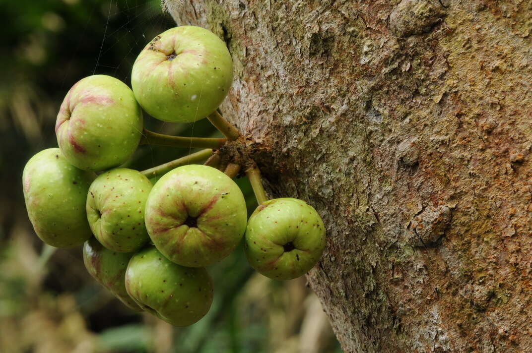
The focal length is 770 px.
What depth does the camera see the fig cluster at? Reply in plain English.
About 21.7 cm from the camera.

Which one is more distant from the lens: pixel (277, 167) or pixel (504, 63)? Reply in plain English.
The more distant is pixel (277, 167).

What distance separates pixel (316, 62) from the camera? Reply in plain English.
Maybe 23.3 cm.

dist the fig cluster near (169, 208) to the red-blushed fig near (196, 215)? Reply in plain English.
Approximately 0.8 cm.

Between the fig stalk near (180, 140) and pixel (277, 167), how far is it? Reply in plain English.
Close to 3.2 cm.

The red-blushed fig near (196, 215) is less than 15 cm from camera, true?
No

